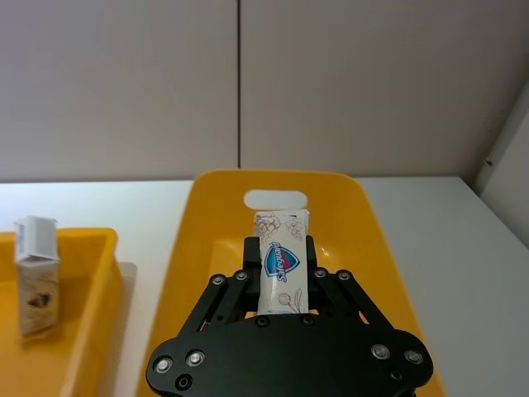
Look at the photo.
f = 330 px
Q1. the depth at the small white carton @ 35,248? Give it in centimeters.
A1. 29.5 cm.

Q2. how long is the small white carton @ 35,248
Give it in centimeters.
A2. 11.9 cm.

